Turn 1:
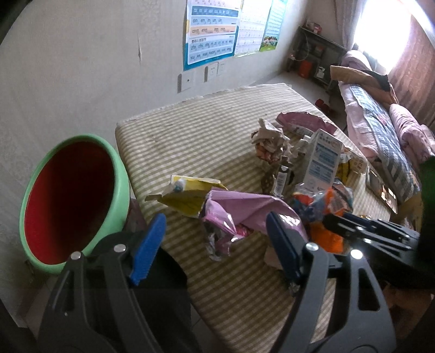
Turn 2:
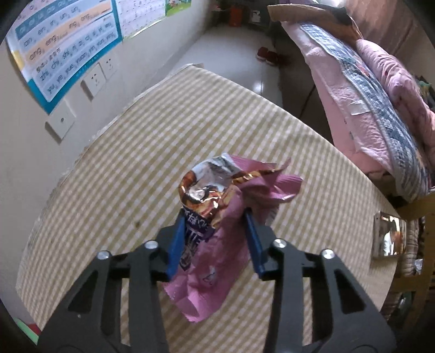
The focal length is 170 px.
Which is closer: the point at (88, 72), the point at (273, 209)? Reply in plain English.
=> It's the point at (273, 209).
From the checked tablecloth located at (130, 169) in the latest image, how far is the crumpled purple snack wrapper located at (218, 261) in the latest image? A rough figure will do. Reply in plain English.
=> Straight line: 12 cm.
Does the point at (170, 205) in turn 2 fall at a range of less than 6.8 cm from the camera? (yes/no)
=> no
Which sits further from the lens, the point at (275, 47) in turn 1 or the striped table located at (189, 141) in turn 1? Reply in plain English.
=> That's the point at (275, 47) in turn 1.
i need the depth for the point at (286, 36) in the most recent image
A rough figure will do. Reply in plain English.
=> The camera is 113 cm from the point at (286, 36) in the most recent image.
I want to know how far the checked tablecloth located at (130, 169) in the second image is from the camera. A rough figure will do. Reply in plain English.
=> Maybe 16 cm.
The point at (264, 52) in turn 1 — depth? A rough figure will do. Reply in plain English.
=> Approximately 106 cm.
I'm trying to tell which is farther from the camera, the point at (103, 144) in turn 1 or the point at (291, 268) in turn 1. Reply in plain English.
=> The point at (103, 144) in turn 1.
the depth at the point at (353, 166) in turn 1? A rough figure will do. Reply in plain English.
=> Close to 28 cm.
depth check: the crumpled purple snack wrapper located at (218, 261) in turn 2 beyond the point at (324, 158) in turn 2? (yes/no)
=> no
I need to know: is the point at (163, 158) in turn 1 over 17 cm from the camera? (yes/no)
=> yes
